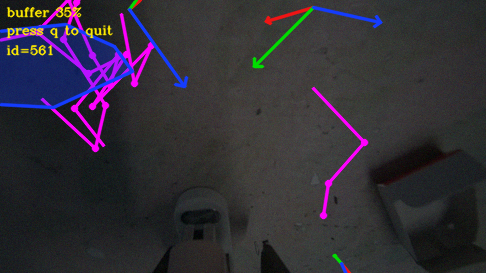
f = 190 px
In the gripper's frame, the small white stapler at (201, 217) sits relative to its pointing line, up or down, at 1.5cm up.
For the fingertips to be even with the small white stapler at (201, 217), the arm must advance 0.8cm.
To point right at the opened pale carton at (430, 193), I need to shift 8.3cm right and 3.8cm up.
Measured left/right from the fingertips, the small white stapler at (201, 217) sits 0.8cm left.
